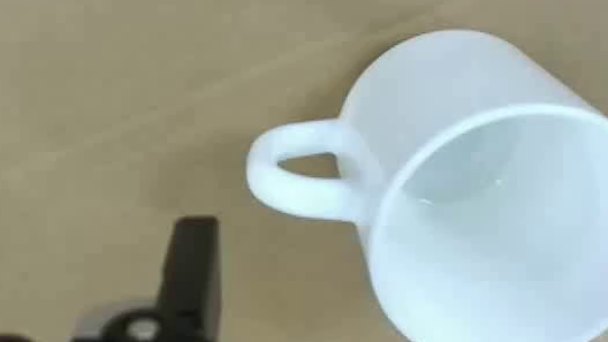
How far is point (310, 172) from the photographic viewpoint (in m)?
0.301

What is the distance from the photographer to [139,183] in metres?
0.303

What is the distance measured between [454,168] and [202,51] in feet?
0.321

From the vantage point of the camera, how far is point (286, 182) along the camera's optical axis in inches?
9.10

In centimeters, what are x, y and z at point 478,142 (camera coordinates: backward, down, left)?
(-29.8, -1.0, -6.1)

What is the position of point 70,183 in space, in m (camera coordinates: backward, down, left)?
(-0.300, 0.004, 0.083)

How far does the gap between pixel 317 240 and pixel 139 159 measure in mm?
73

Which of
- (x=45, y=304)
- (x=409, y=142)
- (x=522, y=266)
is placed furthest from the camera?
(x=45, y=304)

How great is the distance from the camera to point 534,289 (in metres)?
0.255

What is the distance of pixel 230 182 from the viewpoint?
0.306m

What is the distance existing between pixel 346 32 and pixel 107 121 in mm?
88

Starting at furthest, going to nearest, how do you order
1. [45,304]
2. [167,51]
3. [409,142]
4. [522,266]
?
[45,304]
[167,51]
[522,266]
[409,142]

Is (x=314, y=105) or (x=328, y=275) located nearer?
(x=314, y=105)

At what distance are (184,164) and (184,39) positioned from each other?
45 millimetres

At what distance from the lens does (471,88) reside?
22.7 cm

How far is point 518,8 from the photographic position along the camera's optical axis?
291 millimetres

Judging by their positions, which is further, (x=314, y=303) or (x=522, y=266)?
(x=314, y=303)

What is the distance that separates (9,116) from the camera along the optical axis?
0.289 metres

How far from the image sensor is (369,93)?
270 mm

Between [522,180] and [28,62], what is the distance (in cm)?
17.1

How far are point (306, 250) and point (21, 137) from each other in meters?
0.111

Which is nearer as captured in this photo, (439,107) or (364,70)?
(439,107)

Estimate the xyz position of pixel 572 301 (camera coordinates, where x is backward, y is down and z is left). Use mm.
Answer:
(-244, 37, -77)
